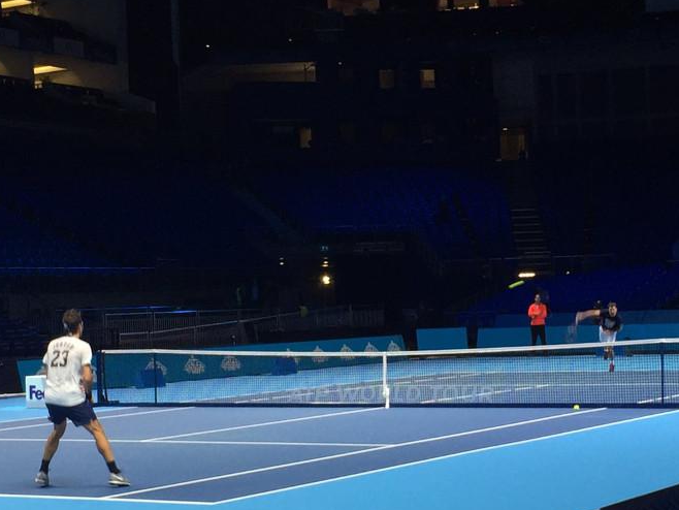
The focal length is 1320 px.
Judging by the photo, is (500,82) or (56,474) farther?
(500,82)

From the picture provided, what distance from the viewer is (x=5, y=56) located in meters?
46.8

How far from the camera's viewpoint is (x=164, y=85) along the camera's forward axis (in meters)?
51.2

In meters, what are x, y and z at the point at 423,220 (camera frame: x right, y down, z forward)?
(3.14, -1.29, 49.44)

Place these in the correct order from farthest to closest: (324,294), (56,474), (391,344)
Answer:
(324,294), (391,344), (56,474)

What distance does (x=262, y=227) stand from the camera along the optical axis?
155 feet

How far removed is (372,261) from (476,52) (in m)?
10.1

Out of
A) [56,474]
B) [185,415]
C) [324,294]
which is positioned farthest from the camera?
[324,294]

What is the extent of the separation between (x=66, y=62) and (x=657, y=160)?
23.3m

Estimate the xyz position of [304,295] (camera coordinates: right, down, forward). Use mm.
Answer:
(-1300, 1532, 49747)

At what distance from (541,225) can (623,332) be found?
501 inches

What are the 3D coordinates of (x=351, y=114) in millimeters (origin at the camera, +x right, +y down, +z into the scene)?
(478, -5678, 53355)

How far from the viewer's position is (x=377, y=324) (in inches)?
1679

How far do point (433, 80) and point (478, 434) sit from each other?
1584 inches

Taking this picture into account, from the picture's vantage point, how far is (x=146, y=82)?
165 feet

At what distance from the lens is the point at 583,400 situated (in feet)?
74.4

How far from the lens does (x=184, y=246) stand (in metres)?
44.7

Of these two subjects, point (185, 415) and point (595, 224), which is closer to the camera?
point (185, 415)

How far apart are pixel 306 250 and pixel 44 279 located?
1121 centimetres

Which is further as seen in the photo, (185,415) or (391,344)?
(391,344)

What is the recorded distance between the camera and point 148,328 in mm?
35340

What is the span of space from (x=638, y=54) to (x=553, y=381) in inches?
1175

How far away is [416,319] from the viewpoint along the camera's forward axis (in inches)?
1741
